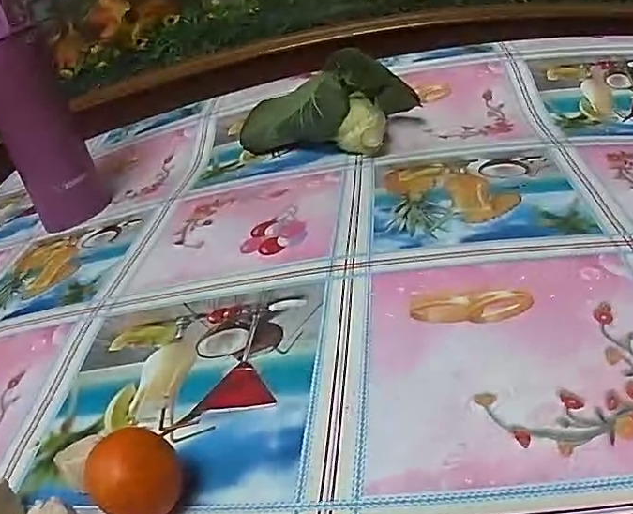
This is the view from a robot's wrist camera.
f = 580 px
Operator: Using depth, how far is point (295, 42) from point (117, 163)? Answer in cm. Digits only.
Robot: 78.0
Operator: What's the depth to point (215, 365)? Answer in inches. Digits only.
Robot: 9.8
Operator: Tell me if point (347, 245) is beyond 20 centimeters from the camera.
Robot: yes
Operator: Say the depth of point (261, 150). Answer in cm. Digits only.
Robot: 48.6
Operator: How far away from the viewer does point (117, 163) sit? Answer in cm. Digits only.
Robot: 56.0
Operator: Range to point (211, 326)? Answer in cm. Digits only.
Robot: 27.5
